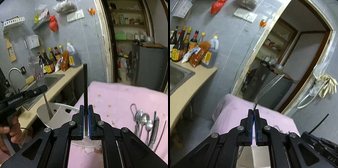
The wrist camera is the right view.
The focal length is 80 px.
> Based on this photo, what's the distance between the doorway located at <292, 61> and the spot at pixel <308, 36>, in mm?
699 mm.
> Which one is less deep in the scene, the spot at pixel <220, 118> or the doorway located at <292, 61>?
The spot at pixel <220, 118>.
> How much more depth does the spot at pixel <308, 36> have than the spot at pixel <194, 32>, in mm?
767 mm.
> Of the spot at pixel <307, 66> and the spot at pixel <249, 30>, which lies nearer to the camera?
The spot at pixel <249, 30>.
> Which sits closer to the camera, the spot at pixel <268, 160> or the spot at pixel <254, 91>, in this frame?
The spot at pixel <268, 160>.
